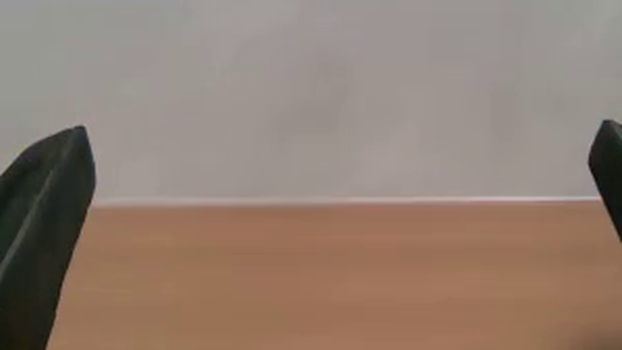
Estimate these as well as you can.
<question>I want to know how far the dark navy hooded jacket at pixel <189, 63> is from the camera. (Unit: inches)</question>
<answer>Dark navy hooded jacket not found.</answer>
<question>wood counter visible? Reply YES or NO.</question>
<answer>YES.</answer>
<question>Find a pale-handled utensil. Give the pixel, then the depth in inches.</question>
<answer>Pale-handled utensil not visible.</answer>
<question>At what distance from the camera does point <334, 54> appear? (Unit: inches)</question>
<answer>Roughly 31.8 inches.</answer>
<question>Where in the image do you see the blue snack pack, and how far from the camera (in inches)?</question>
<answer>Not visible.</answer>
